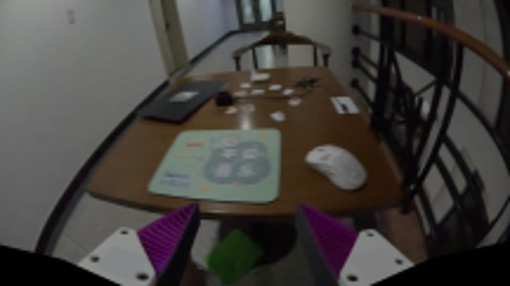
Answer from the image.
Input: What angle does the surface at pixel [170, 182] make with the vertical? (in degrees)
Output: 89
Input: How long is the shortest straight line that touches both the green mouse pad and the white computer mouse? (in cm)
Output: 5.2
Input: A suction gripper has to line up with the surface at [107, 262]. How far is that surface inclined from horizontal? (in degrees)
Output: 30
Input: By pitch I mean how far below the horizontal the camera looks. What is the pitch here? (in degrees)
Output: 37
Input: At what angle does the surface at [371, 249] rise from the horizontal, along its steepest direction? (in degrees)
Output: 29
